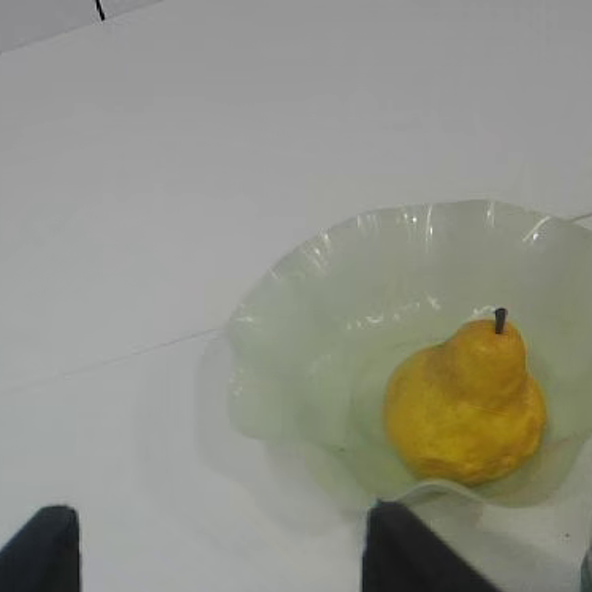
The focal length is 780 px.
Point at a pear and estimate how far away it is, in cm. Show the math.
Pixel: (466, 404)
Edge pixels: (431, 347), (505, 477)
Apparent size = sqrt((505 - 431)^2 + (477 - 347)^2) = 150 px
Real size: about 7.0 cm
Depth = focal length * real size / apparent size = 780 * 7.0 / 150 = 36.4 cm
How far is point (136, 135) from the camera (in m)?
0.73
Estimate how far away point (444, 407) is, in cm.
35.5
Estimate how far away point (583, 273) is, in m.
0.42
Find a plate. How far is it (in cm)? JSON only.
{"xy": [331, 317], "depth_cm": 47.1}
